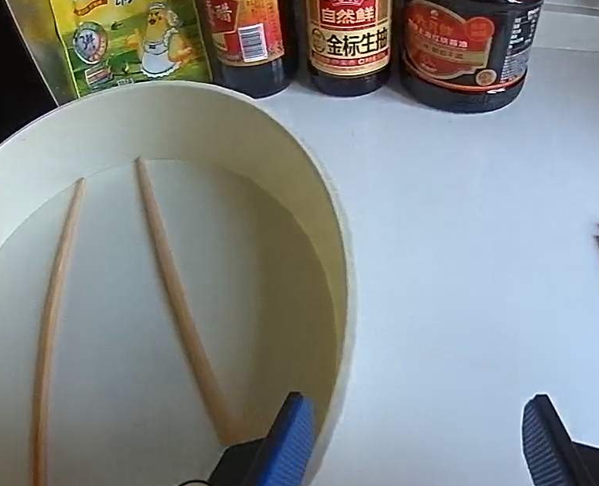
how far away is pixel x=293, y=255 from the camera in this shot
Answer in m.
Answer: around 0.257 m
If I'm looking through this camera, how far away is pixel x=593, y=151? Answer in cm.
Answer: around 30.2 cm
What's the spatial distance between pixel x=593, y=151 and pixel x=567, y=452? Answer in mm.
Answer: around 298 mm
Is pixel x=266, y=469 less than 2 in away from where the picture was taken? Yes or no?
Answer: no
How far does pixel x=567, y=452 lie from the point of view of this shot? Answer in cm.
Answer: around 7.9 cm
